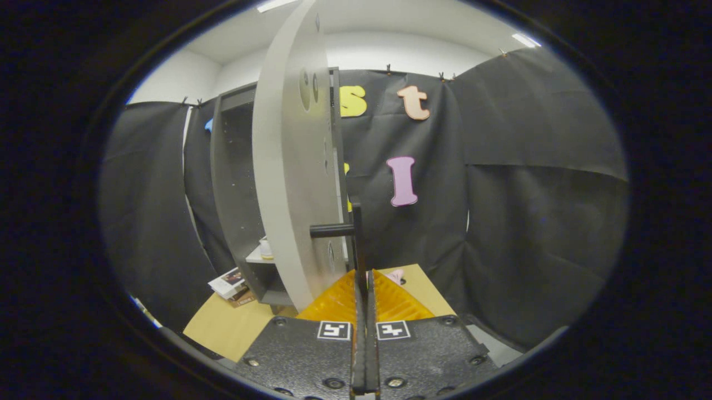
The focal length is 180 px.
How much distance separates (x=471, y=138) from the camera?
92.6cm

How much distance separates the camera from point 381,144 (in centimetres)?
100.7

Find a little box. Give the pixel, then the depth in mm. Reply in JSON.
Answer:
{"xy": [229, 283], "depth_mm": 557}

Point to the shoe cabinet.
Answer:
[233,184]

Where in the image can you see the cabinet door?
[288, 184]

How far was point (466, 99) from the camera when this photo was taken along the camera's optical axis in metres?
0.83

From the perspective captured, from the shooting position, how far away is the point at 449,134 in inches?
40.38

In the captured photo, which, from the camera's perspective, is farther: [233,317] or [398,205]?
[398,205]

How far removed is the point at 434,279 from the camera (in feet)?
4.06

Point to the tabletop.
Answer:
(233, 327)

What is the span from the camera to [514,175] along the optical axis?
68.5cm

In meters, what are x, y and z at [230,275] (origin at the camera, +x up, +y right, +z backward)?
(-0.358, -0.601, -0.622)

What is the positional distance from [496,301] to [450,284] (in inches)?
18.83

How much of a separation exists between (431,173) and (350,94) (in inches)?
30.68

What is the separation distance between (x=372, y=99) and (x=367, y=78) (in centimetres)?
20.7

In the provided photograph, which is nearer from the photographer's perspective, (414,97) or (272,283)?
(272,283)

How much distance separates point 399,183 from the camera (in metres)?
1.07

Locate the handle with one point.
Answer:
[347,230]

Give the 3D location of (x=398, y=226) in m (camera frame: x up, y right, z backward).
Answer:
(-0.142, 0.237, -1.127)

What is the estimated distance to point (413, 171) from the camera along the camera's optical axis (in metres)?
1.06

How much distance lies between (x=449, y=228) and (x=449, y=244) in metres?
0.14

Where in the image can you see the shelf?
[258,256]

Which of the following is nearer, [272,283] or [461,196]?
[272,283]
